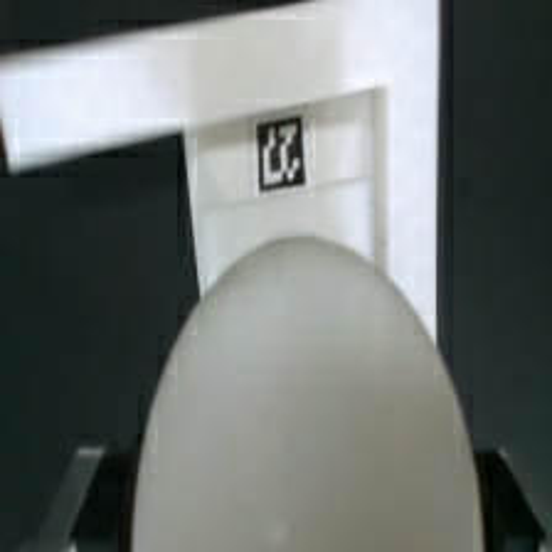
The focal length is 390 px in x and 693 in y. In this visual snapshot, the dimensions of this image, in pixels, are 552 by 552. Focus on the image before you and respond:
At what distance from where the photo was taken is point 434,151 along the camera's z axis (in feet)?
0.517

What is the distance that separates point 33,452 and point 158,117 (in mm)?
140

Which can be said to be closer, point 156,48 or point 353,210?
point 156,48

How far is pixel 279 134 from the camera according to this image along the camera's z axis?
0.172m

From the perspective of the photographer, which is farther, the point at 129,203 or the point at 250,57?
the point at 129,203

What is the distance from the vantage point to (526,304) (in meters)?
0.204

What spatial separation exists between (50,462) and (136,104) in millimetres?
136

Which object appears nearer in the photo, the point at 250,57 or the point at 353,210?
the point at 250,57

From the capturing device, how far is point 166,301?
201 millimetres

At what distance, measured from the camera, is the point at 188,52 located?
14.9 cm

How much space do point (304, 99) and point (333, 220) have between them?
3.6 centimetres

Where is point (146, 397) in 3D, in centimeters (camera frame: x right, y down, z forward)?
(-7.2, 3.8, 21.0)

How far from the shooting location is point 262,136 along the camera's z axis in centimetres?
17.2

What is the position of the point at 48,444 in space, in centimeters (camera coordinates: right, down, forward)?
(-12.7, 5.3, 21.4)

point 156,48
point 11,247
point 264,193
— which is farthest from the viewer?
point 11,247

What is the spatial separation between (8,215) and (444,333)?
22.3 centimetres

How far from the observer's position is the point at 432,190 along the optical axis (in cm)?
16.0

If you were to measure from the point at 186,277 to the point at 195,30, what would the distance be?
0.247 ft

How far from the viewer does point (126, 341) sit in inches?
8.04

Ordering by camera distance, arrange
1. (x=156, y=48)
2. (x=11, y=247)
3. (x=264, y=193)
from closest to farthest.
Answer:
(x=156, y=48)
(x=264, y=193)
(x=11, y=247)

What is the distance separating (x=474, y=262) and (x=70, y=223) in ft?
0.666

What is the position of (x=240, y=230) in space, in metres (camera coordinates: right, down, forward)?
(-0.018, -0.011, 0.177)

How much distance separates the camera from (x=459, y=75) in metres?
0.183
